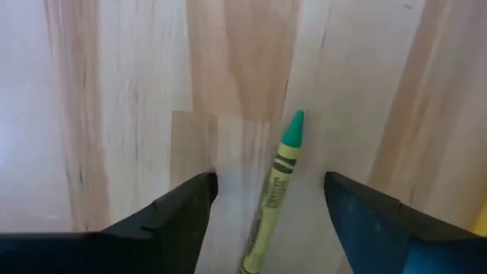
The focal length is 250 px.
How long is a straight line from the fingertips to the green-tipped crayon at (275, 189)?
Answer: 11 mm in a straight line.
